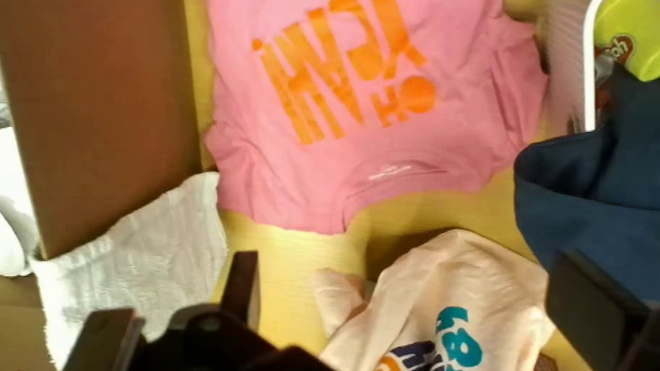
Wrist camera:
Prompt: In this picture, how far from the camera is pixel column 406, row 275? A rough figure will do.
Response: 466mm.

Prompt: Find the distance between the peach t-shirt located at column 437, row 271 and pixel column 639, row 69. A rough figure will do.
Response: 238mm.

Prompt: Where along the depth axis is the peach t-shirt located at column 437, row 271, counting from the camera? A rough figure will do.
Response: 503mm.

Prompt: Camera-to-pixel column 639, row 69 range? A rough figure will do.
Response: 350mm.

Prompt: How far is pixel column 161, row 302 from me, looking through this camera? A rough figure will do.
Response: 433mm.

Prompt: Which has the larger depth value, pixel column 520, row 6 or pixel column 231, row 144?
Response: Pixel column 231, row 144.

